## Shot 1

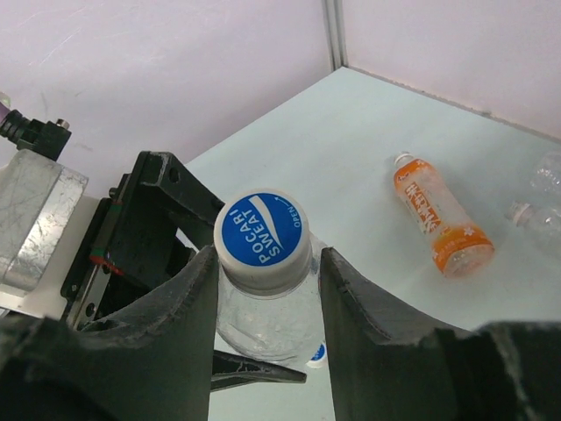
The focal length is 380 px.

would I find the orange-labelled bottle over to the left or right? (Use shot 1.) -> right
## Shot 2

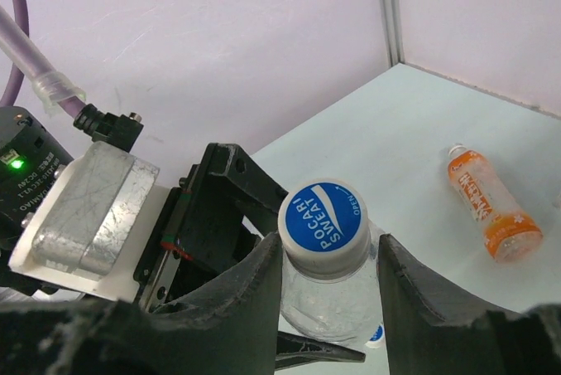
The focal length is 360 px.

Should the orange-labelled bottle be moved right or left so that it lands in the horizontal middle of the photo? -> left
